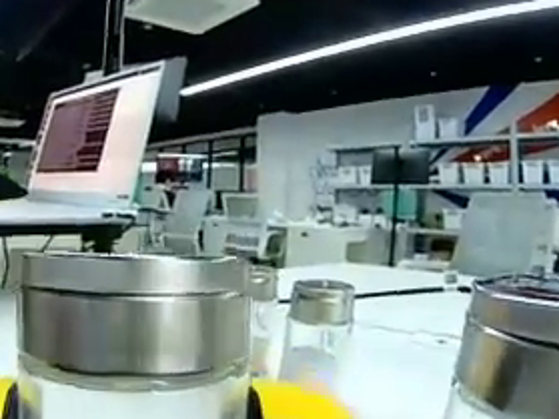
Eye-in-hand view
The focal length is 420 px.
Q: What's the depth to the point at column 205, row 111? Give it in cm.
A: 567.2 cm or so.
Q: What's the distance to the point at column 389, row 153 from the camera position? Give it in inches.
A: Roughly 156.1 in from the viewpoint.
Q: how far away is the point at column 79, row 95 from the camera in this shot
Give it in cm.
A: 74.1 cm, roughly.
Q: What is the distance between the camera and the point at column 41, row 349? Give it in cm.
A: Depth: 7.2 cm.
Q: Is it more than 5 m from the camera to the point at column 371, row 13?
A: No
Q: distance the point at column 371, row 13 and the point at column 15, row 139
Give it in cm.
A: Best guess: 441.6 cm.
